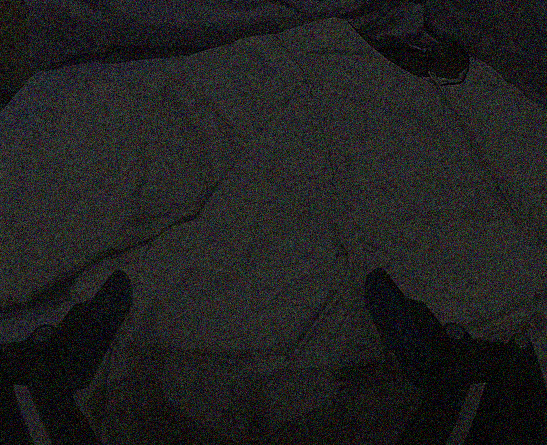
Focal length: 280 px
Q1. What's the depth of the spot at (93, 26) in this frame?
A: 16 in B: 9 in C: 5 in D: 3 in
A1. B

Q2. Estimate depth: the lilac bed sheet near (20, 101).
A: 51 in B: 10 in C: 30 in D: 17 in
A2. B

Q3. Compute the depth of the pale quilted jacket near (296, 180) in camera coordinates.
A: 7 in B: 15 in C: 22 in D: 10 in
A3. A

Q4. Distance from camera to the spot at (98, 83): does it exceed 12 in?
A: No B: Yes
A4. A

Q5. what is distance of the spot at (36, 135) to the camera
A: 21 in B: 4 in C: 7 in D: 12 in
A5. C

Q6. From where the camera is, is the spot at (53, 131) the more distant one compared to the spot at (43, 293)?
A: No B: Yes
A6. B

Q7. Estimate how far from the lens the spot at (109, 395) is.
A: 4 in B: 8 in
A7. A

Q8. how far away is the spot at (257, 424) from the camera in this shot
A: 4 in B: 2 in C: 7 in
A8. A

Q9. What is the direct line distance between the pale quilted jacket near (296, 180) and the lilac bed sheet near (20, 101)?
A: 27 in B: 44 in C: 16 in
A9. C

